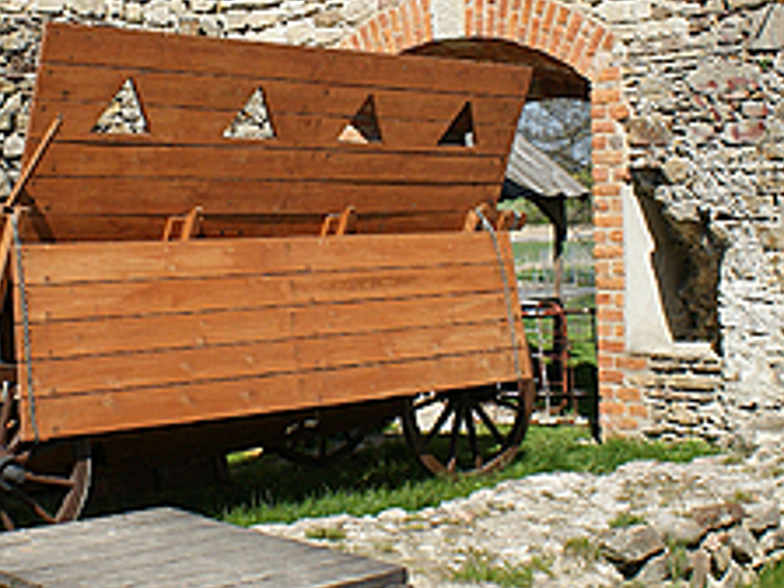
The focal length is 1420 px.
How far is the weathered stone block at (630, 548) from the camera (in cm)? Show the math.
Opposite edges: (601, 547), (666, 547)
Physical size ≈ 24.1 cm
Size in pixels = 666 - 601 = 65 px
Distance = focal length * physical size / size in pixels = 1420 * 24.1 / 65 = 526.5 cm
